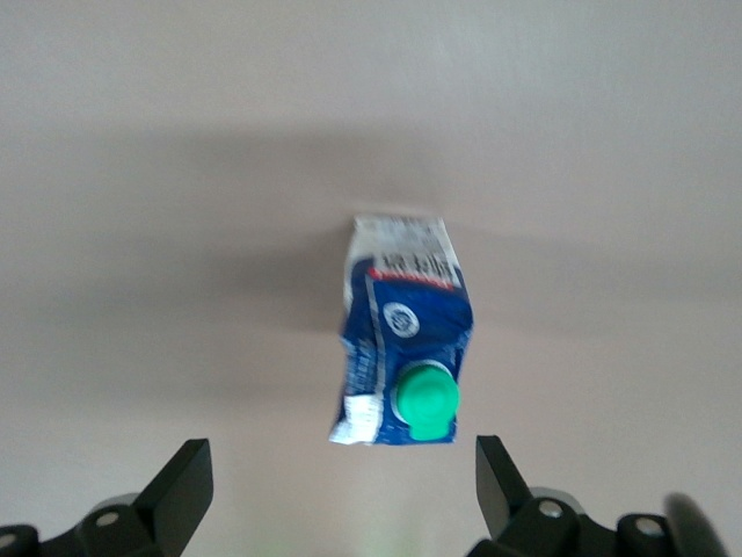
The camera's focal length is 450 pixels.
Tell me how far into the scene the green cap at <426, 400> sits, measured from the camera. approximately 21.7 cm
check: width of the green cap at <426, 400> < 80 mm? yes
